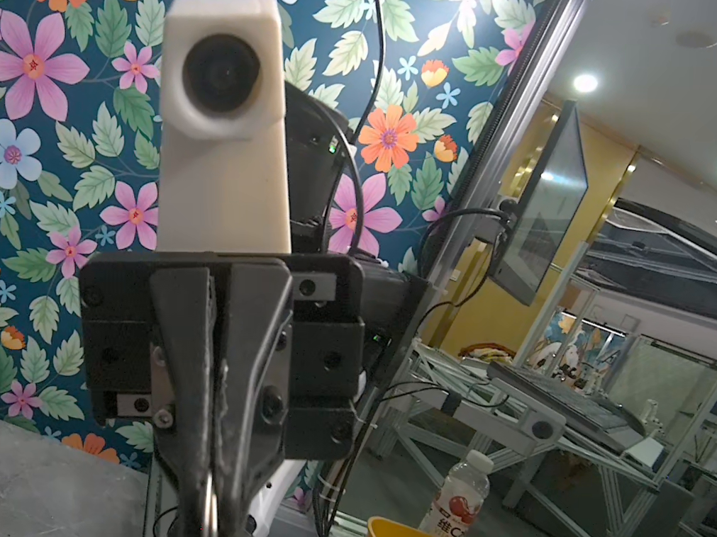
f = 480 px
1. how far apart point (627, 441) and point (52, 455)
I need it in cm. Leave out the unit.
71.6
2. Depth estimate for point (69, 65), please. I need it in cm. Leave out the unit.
57.6
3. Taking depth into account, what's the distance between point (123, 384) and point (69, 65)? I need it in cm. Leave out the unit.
59.5
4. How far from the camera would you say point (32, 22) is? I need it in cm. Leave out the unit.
55.2
